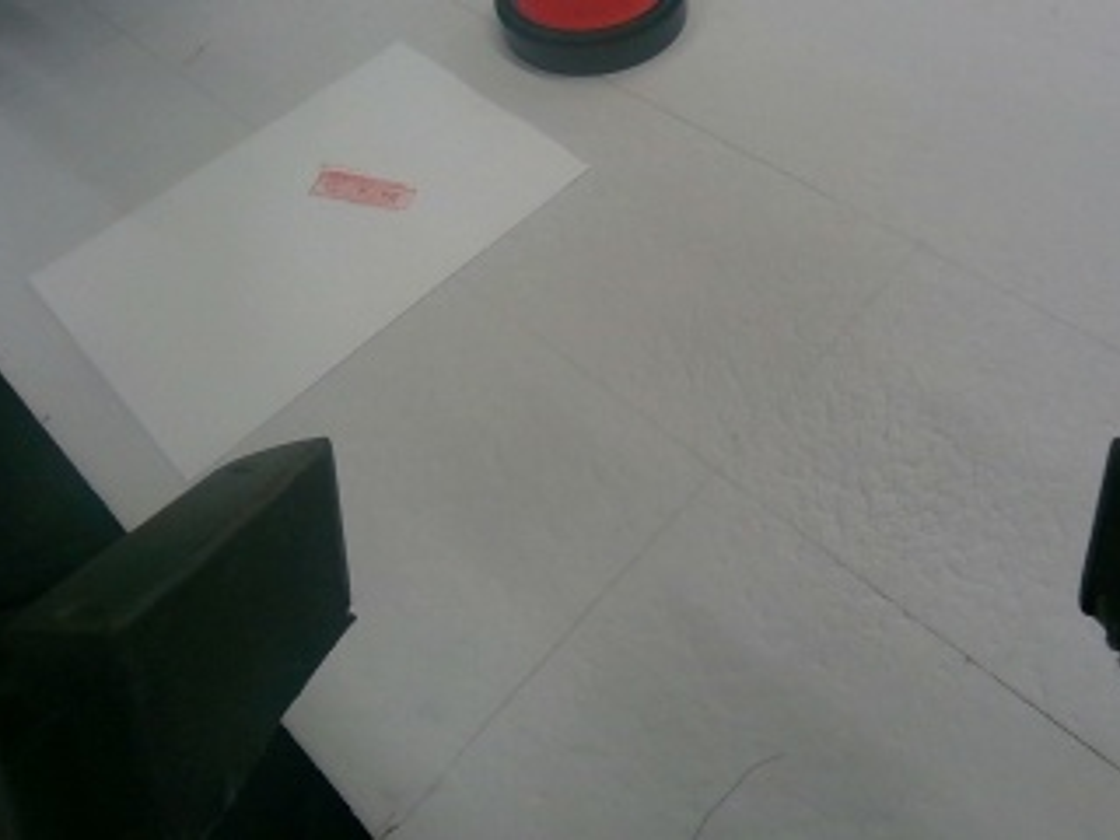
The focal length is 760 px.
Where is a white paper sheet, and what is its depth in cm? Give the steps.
Location: (218, 299)
Opposite edges: (111, 379), (475, 94)
Span in pixels = sqrt((475 - 111)**2 + (379 - 94)**2) = 462 px
True span ~ 14.6 cm
Distance = focal length * true span / span in pixels = 760 * 14.6 / 462 = 24.0 cm
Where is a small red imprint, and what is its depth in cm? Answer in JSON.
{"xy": [341, 183], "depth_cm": 24.7}
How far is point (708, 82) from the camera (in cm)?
25.7
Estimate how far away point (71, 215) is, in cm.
25.1
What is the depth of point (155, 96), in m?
0.278
